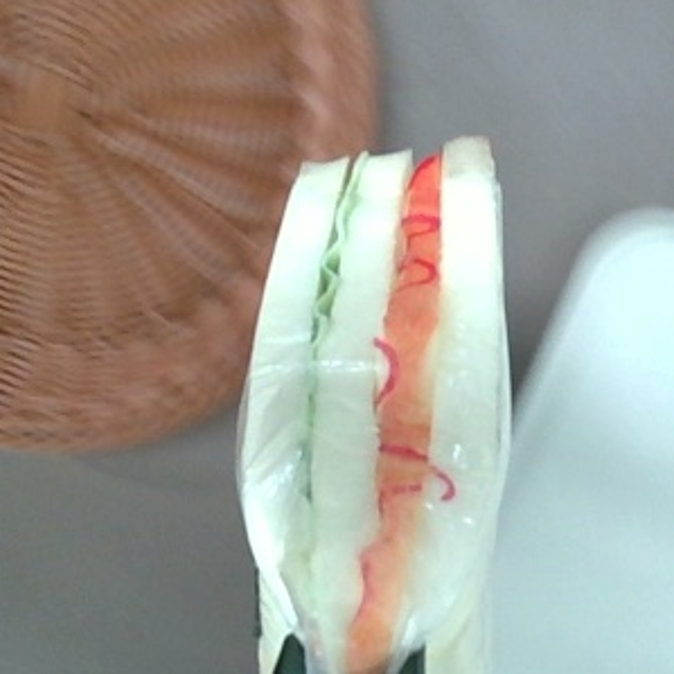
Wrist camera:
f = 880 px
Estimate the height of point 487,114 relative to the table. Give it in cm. 0.0 centimeters
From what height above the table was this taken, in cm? 39.8 centimeters
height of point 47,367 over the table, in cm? 2.3 centimeters
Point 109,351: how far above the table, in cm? 1.8 centimeters
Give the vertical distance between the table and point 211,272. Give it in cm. 1.6 centimeters
